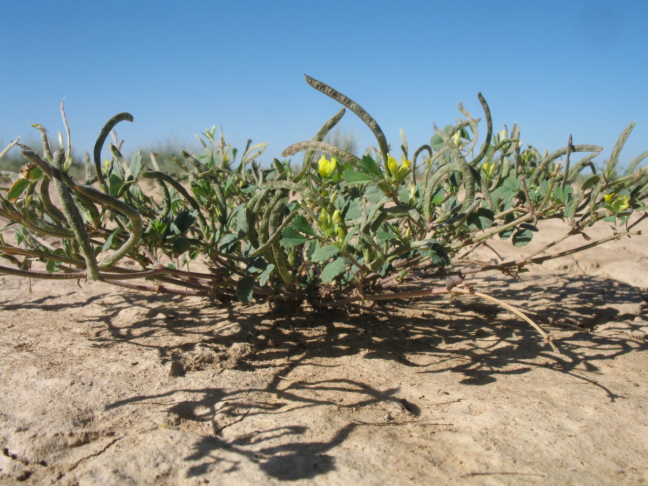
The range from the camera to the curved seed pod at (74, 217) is 7.5 inches.
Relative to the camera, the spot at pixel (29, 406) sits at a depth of 8.5 inches.
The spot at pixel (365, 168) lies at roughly 8.1 inches from the camera.
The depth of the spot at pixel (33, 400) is 8.6 inches.
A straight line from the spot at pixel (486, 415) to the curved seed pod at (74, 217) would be 6.0 inches long.
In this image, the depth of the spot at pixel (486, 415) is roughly 9.0 inches.
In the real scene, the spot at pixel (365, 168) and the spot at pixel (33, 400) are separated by 5.4 inches, point to point.
